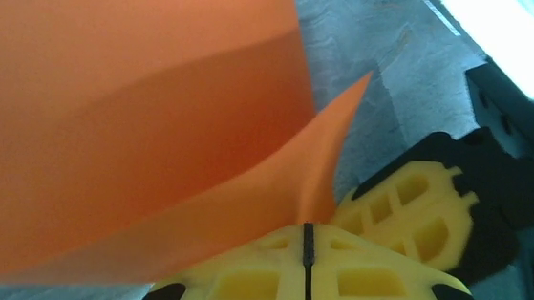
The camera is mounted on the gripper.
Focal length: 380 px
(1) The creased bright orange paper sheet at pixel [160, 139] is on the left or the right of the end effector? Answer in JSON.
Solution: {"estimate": "left"}
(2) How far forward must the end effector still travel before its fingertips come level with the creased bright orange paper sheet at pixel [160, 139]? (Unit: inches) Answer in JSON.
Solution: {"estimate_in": 0.3}
